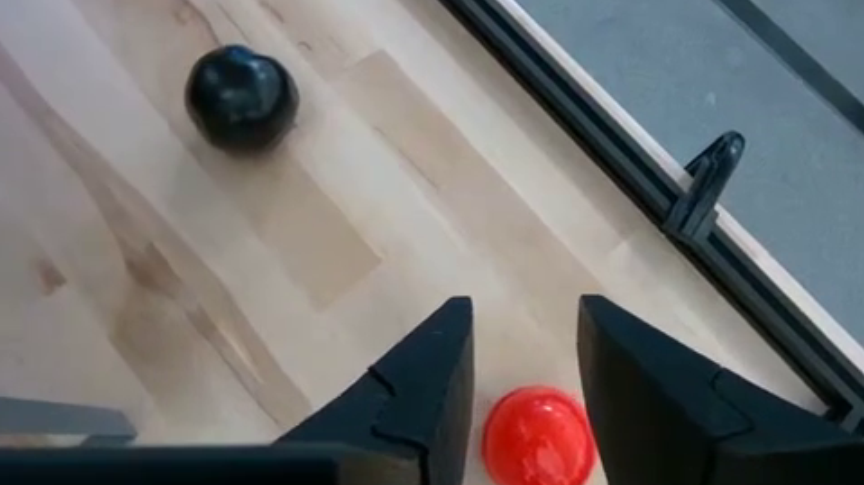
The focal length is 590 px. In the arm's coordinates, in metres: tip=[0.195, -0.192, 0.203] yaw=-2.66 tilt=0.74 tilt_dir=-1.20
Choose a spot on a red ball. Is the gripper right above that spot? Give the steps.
Red ball: at (540, 455)
Going straight down, the gripper lands at: (462, 413)
Offset right in the image ≈ 0.033 m
Offset up in the image ≈ -0.021 m
Image right, in the arm's axes = (cos(yaw), sin(yaw)) = (cos(-2.66), sin(-2.66)) = (-0.886, -0.463)
Image up, in the arm's axes = (-sin(yaw), cos(yaw)) = (0.463, -0.886)
Move = offset right * image right + offset up * image up = 0.033 * (-0.886, -0.463) + (-0.021) * (0.463, -0.886) = (-0.039, 0.003) m
New position = tip + move = (0.195, -0.192) + (-0.039, 0.003) = (0.156, -0.189) m
Distance to move = sqrt((-0.039)^2 + 0.003^2) = 0.039 m
Lined up (within 0.02 m)? 0.039 >= 0.02, so no
